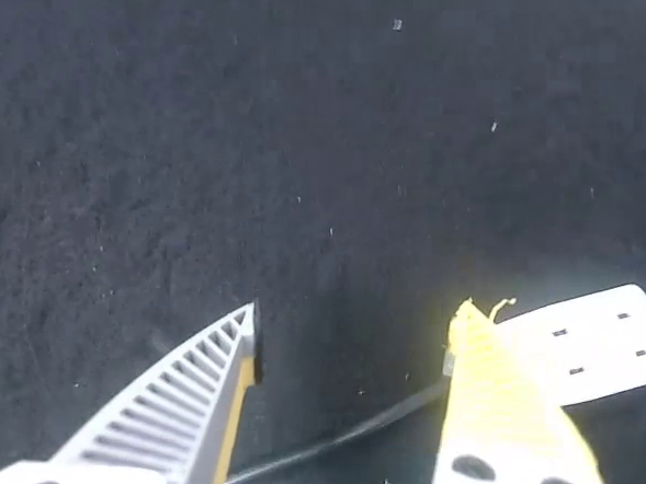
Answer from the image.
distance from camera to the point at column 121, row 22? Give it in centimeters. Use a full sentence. Relative to the camera, the point at column 121, row 22 sits at a depth of 21.7 centimeters.
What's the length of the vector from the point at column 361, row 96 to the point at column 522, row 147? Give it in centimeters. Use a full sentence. Taking depth into account, the point at column 361, row 96 and the point at column 522, row 147 are 6.9 centimeters apart.
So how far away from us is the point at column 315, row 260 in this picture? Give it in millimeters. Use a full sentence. Relative to the camera, the point at column 315, row 260 sits at a depth of 183 millimeters.
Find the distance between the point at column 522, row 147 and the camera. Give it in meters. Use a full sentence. The point at column 522, row 147 lies at roughly 0.208 meters from the camera.
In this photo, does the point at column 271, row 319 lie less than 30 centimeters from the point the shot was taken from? Yes.
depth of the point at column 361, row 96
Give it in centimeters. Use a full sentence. Along the camera's viewing axis, the point at column 361, row 96 is 21.0 centimeters out.
